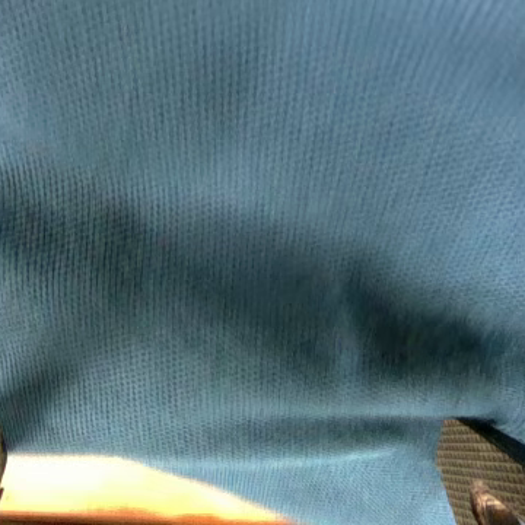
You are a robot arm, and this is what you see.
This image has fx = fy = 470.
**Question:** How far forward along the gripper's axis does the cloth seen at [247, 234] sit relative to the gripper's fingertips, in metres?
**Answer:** Looks like 0.007 m.

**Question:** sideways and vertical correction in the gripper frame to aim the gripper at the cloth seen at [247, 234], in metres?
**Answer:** Move 0.003 m to the right and 0.041 m up.

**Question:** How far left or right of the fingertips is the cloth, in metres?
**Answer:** 0.003 m to the right, more or less.

